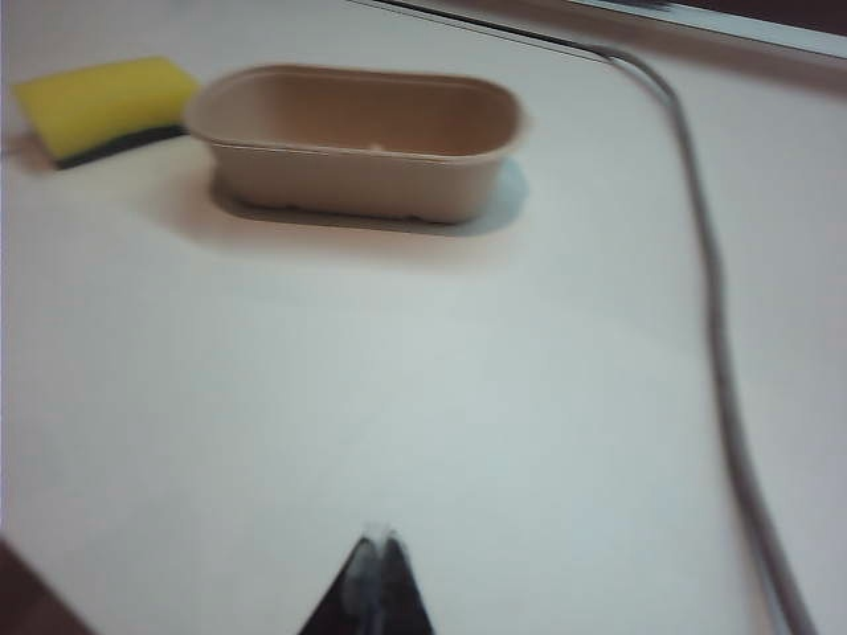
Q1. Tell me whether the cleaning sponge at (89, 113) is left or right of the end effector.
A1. left

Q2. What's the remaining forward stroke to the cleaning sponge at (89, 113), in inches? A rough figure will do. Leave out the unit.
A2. 12

